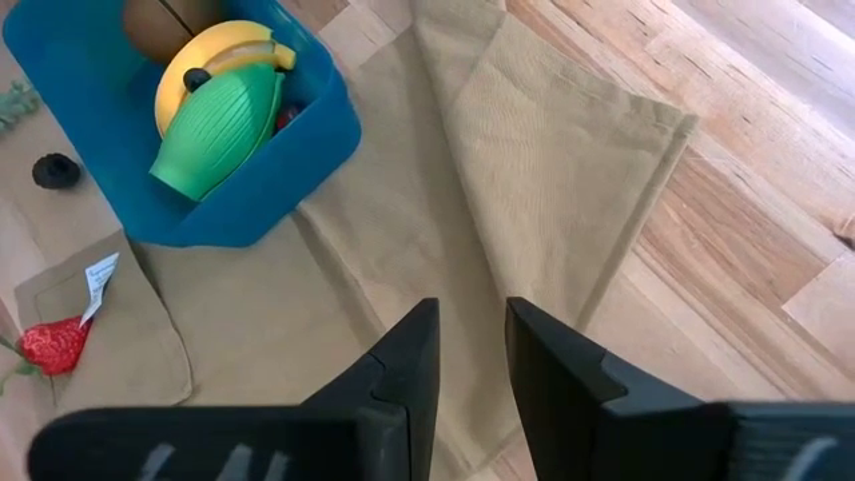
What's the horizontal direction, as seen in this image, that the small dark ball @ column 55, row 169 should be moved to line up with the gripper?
right
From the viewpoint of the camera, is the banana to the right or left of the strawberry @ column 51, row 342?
right
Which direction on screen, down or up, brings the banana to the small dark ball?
down
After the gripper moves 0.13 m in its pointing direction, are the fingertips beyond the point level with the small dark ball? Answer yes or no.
no
